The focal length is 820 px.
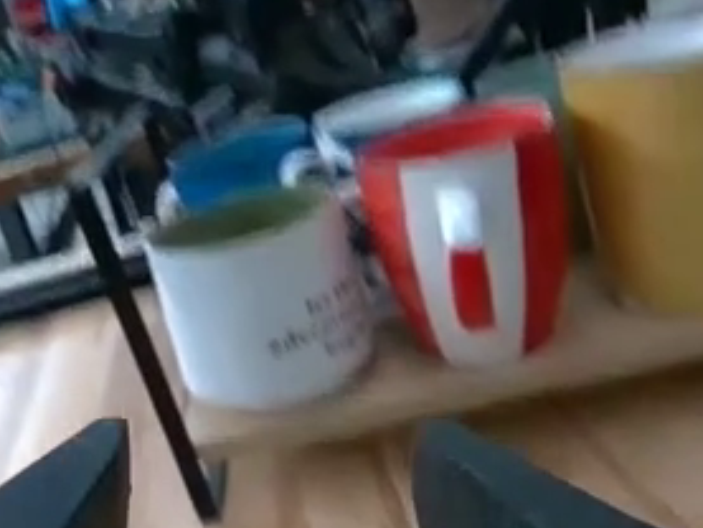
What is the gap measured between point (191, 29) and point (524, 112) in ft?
1.078

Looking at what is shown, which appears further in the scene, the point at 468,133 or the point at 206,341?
the point at 468,133

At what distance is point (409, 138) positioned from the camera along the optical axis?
1.366 ft

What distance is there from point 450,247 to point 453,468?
0.795ft

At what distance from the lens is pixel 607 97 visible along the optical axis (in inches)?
14.62

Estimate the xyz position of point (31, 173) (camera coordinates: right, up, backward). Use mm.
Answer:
(-699, 200, -1727)

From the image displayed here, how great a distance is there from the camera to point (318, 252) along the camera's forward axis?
370mm

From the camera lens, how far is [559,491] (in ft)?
0.281

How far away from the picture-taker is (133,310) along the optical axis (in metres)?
0.359

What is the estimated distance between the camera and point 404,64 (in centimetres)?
61.9

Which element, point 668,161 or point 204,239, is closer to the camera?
point 668,161

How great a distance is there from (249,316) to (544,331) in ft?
0.443

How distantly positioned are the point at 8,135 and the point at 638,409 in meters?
1.941

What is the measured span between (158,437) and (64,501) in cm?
43.1

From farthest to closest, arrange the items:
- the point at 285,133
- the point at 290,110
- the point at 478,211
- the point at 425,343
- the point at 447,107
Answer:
1. the point at 290,110
2. the point at 285,133
3. the point at 447,107
4. the point at 425,343
5. the point at 478,211

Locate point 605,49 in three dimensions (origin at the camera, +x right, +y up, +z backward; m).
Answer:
(0.118, 0.102, -0.425)

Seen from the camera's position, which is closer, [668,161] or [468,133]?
[668,161]

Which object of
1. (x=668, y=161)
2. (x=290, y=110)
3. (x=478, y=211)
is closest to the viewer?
(x=478, y=211)

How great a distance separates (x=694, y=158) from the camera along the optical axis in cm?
37.3

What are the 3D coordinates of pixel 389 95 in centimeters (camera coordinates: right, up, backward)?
(2.0, 9.7, -49.4)

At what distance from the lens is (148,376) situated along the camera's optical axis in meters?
0.370

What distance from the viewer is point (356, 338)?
1.282 ft

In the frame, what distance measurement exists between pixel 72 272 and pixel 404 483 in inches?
20.56
